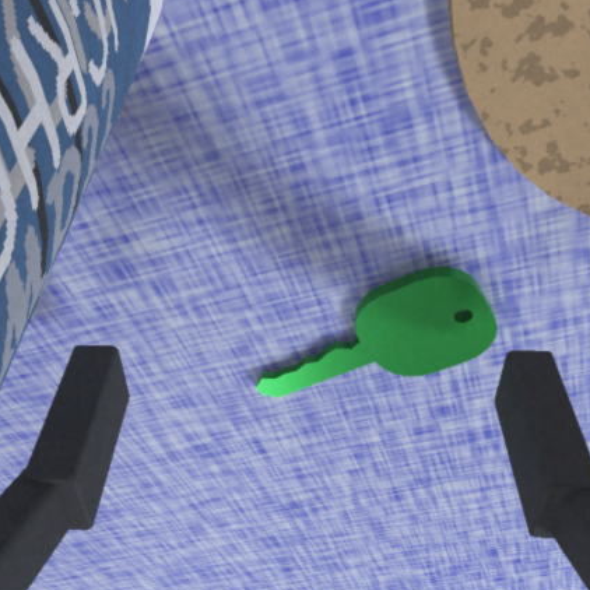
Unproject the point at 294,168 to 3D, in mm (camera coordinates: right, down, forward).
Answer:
(0, -23, 120)

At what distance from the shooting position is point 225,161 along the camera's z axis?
0.390 feet

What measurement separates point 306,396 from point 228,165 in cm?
6.7

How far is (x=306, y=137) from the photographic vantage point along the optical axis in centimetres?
11.5

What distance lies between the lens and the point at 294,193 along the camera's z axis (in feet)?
0.405

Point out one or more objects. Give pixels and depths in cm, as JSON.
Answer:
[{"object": "key", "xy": [403, 332], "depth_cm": 14.4}]

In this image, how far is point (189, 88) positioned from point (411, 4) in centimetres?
3.8

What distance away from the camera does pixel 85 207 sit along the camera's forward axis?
126mm

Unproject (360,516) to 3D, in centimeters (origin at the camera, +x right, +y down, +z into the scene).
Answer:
(1.9, 6.6, 20.3)

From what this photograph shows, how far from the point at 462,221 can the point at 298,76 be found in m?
0.043

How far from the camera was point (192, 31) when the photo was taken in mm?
103

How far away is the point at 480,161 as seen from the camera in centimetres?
11.9

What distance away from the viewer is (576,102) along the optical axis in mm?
106

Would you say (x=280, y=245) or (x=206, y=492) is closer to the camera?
(x=280, y=245)

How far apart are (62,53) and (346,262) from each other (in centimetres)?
8.8

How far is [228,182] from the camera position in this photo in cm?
12.2
